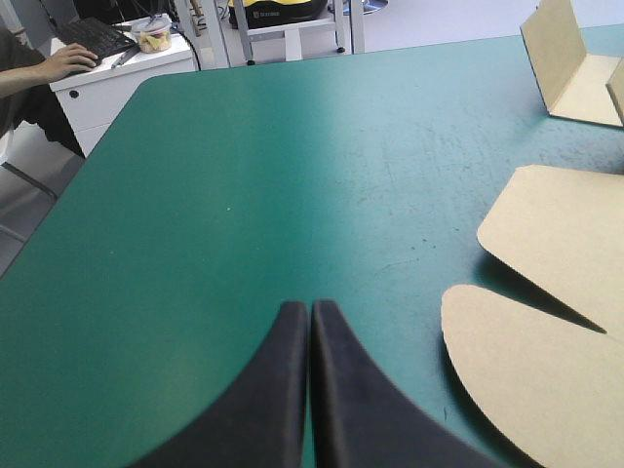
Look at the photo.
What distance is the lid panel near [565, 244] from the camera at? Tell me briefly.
About 37.1 cm.
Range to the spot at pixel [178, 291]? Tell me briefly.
I'd estimate 38.3 cm.
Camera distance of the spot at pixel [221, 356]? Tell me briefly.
It's about 32.9 cm away.
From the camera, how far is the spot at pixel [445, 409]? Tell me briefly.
I'd say 28.1 cm.
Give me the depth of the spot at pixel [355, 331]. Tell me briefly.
Roughly 33.2 cm.
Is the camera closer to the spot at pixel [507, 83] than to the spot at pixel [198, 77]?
yes
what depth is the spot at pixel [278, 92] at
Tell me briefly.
Approximately 65.8 cm.
